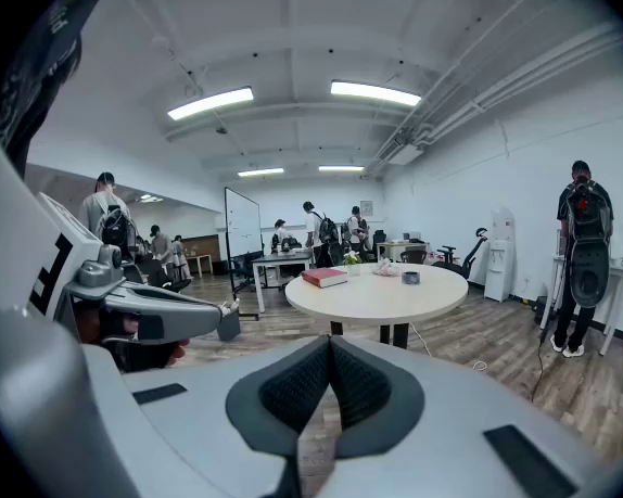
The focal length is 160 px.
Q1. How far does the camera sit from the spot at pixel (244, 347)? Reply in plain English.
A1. Along the camera's viewing axis, the spot at pixel (244, 347) is 151.8 centimetres out.

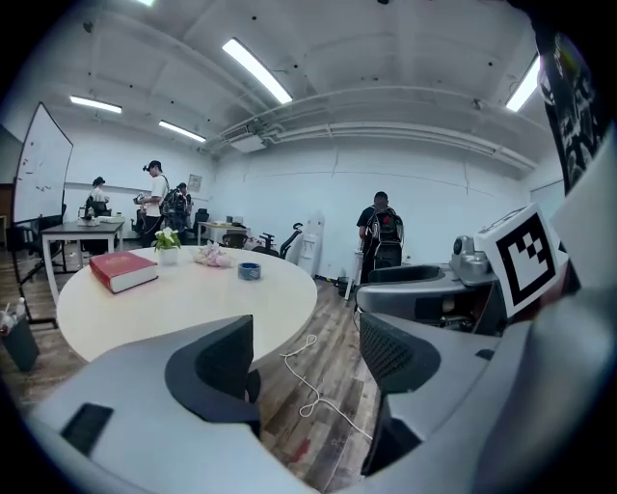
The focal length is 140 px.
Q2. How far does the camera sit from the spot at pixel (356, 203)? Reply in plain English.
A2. Along the camera's viewing axis, the spot at pixel (356, 203) is 259.3 centimetres out.

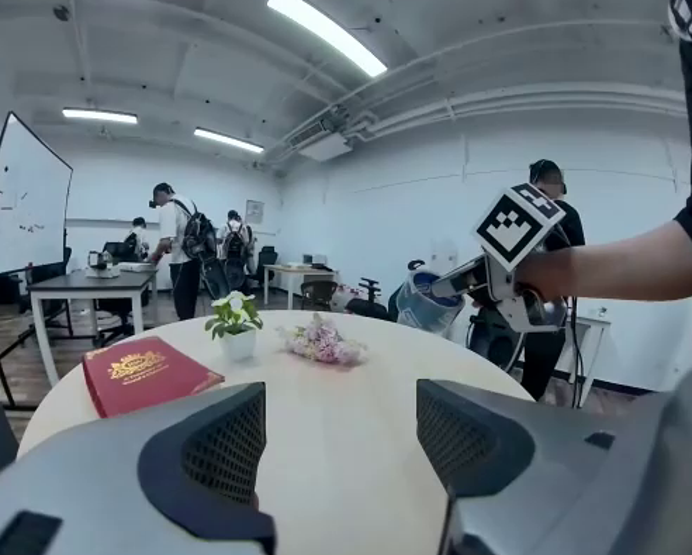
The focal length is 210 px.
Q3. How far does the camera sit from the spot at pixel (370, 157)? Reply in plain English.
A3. Along the camera's viewing axis, the spot at pixel (370, 157) is 339.9 centimetres out.

